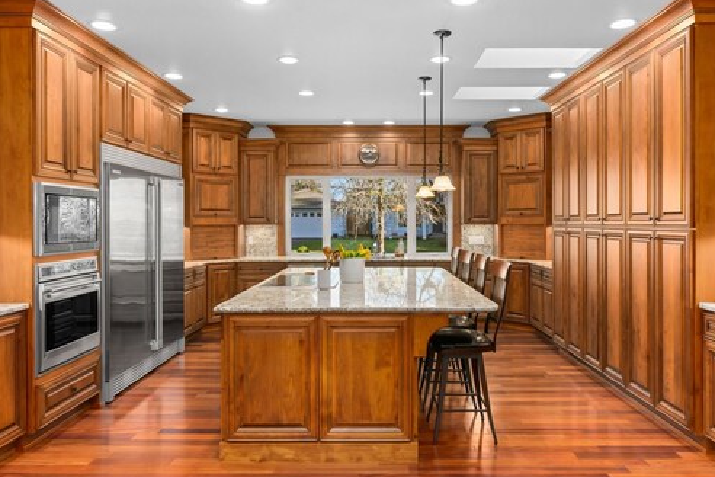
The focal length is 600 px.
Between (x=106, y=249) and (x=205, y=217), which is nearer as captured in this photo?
(x=106, y=249)

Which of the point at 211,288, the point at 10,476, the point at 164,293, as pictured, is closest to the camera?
the point at 10,476

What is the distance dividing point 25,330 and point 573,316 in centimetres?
428

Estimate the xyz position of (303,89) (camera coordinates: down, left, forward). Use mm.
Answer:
(-1446, 527, 5773)

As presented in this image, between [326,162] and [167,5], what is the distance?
4409 mm

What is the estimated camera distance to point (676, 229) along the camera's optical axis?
355 cm

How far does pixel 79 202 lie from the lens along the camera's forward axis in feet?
13.0

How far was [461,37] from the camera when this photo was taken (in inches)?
162

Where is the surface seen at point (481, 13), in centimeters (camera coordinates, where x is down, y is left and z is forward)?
(-139, -77, 365)

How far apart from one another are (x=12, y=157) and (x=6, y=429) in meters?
1.53

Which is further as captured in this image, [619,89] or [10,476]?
[619,89]

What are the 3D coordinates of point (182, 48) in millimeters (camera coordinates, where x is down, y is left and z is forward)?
(-1415, 1305, 4448)

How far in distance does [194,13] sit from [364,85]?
86.2 inches

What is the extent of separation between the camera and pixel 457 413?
13.3 feet

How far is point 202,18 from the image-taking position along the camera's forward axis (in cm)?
377

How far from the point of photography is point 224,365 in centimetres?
325

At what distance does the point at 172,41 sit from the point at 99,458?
278 centimetres

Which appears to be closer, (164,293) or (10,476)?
(10,476)

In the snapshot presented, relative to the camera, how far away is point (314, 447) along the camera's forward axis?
3266mm

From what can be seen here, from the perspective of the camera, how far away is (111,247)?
4.33m

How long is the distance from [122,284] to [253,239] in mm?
3499

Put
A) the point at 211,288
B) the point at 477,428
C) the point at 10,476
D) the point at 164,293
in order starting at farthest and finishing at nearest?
1. the point at 211,288
2. the point at 164,293
3. the point at 477,428
4. the point at 10,476

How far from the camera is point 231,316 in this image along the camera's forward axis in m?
3.22
